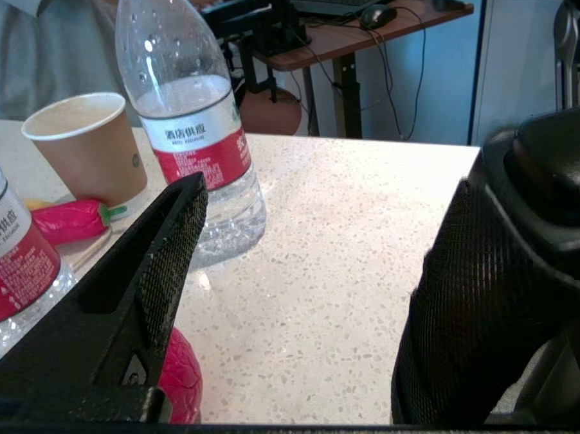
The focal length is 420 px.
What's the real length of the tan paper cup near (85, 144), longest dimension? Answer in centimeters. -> 11.0
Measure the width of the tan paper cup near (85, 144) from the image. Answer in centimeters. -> 7.2
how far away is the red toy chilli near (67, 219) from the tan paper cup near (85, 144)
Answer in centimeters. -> 6.4
